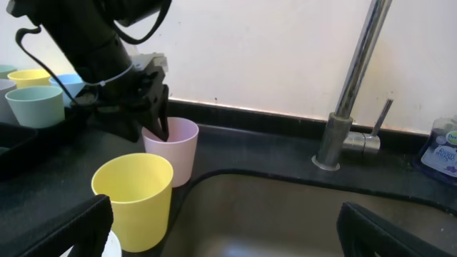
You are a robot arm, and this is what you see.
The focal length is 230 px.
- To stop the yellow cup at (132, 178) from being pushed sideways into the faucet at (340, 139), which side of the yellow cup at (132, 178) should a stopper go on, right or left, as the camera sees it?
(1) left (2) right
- (2) right
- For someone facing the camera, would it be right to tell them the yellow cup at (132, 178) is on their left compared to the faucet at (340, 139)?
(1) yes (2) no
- (2) no
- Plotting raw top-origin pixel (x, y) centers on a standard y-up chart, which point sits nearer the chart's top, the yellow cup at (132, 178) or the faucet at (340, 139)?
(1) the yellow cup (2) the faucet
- (1) the yellow cup
